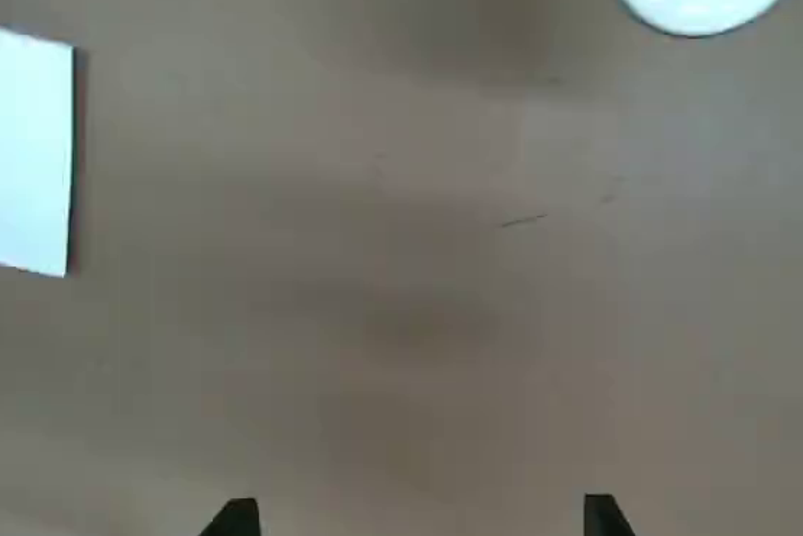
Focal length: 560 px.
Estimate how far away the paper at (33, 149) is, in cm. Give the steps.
Actual size ≈ 21.5 cm
Opposite edges: (33, 38), (33, 270)
Size in pixels = 270 − 38 = 232 px
Depth = focal length × actual size ÷ size in pixels = 560 × 21.5 ÷ 232 = 51.9 cm
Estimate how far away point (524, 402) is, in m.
0.504
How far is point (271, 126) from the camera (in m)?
0.485
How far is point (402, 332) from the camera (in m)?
0.508
